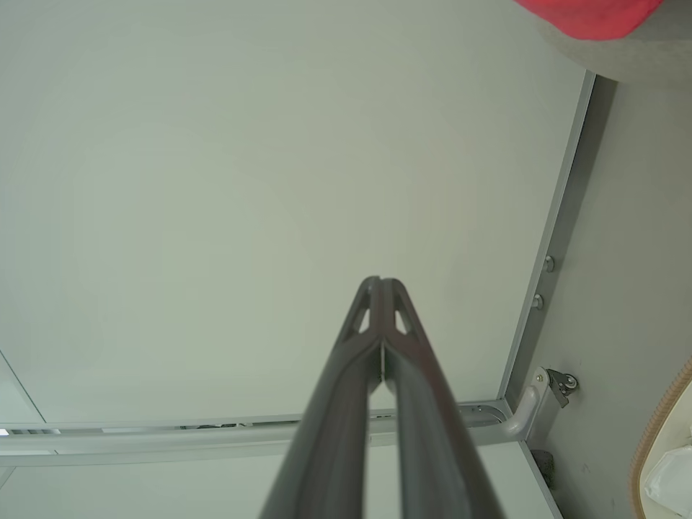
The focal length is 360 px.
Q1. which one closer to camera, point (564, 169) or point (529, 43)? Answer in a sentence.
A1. From the camera's viewpoint, the closer of point (564, 169) and point (529, 43) is point (529, 43).

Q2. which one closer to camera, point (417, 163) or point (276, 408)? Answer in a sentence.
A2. Of point (417, 163) and point (276, 408), the camera is closer to point (417, 163).

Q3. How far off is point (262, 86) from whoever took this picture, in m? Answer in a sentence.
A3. The camera sees point (262, 86) at a depth of 0.552 m.

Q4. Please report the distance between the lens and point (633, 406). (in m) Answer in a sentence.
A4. Relative to the camera, point (633, 406) sits at a depth of 0.556 m.

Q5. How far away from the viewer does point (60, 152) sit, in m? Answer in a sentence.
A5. The z-distance from the camera to point (60, 152) is 0.583 m.

